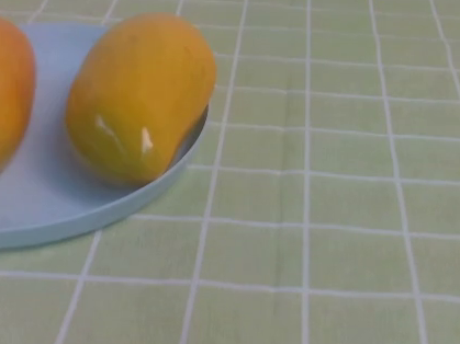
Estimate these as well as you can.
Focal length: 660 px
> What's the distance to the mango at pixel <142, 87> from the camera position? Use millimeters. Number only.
322
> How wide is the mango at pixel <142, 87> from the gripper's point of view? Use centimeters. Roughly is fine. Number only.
7
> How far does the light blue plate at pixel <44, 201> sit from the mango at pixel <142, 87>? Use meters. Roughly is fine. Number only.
0.07
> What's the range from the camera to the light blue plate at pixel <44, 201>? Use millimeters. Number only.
326
